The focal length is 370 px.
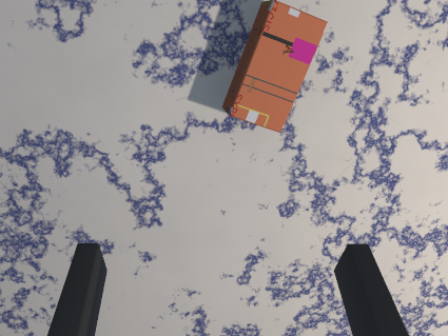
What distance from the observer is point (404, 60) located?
280 millimetres

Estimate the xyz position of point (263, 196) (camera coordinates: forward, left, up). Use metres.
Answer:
(0.302, -0.032, -0.023)

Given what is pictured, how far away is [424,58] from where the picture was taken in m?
0.283

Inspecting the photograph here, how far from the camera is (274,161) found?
29.3cm

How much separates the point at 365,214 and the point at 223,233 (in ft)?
0.401

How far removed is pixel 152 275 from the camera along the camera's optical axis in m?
0.311

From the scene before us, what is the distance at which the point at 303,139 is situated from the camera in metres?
0.290

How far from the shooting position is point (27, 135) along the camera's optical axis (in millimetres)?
253

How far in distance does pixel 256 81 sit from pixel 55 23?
0.449ft

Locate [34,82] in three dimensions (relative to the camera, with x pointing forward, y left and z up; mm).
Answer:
(241, 129, 58)

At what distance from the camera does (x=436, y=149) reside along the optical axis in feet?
1.027

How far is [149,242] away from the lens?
30.0 centimetres

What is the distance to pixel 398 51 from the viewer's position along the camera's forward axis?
277 millimetres

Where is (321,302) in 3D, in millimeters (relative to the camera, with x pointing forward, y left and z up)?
(351, -88, -122)
